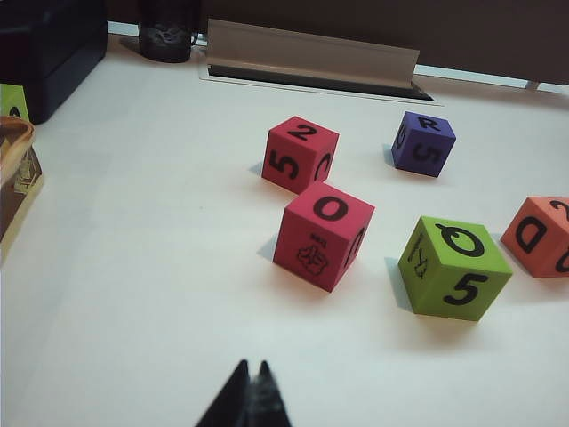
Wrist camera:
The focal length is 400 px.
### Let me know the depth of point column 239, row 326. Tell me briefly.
253 millimetres.

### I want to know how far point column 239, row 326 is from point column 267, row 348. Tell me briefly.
Roughly 23 millimetres in a straight line.

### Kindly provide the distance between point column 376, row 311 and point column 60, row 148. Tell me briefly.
approx 311 millimetres

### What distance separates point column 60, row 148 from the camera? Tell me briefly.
It's 370 millimetres away.

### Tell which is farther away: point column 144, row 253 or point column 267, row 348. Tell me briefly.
Point column 144, row 253 is the more distant one.

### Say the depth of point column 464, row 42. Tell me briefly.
Around 770 millimetres.

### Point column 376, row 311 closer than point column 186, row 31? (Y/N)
Y

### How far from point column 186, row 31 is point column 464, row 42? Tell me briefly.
That's roughly 516 millimetres.

